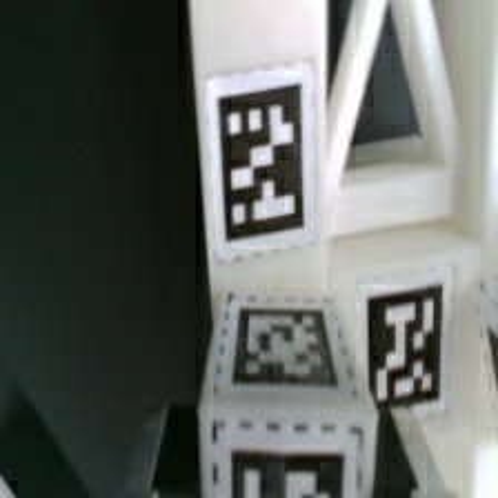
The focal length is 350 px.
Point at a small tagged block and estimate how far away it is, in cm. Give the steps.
Position in the image: (283, 414)
Endpoints: (203, 396), (370, 396)
Apparent span = 370 − 203 = 167 px
Actual span ≈ 2.9 cm
Depth = focal length × actual span ÷ apparent span = 350 × 2.9 ÷ 167 = 6.1 cm
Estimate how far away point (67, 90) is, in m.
0.173
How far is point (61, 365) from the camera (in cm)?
20.2
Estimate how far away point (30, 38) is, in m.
0.167
